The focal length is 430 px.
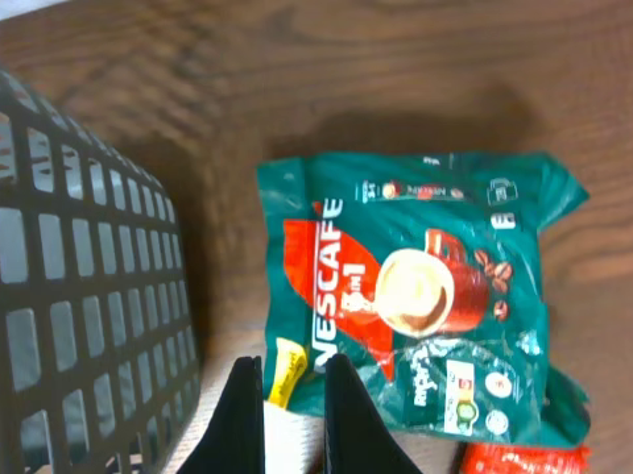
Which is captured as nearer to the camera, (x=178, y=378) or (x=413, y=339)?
(x=413, y=339)

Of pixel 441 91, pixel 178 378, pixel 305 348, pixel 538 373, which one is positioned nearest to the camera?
pixel 538 373

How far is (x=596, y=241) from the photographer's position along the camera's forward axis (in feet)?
1.145

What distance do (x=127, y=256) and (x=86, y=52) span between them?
0.864ft

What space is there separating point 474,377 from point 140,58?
382mm

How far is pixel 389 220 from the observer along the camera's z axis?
0.935 ft

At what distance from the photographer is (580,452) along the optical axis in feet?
1.055

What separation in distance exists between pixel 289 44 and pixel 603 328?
0.352 metres

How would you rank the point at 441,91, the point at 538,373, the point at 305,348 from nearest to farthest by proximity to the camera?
1. the point at 538,373
2. the point at 305,348
3. the point at 441,91

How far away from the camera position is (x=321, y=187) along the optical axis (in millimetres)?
316

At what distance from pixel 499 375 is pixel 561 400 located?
4.7 cm

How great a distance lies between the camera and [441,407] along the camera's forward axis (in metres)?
0.277

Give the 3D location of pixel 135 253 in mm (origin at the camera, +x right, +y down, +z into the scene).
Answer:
(-109, 10, 253)

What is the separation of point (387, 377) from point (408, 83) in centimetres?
24.0

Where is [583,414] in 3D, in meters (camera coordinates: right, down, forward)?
(0.169, 0.112, 0.275)

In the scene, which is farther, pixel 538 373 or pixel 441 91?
pixel 441 91

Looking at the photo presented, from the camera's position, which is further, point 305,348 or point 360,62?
point 360,62

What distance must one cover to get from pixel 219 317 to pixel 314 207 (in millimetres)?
133

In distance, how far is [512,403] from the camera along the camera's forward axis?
261mm

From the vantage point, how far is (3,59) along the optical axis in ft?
1.310

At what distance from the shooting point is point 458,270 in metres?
0.273

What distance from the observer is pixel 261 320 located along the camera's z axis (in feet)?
1.215

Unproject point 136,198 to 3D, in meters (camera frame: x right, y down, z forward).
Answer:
(-0.115, -0.025, 0.268)
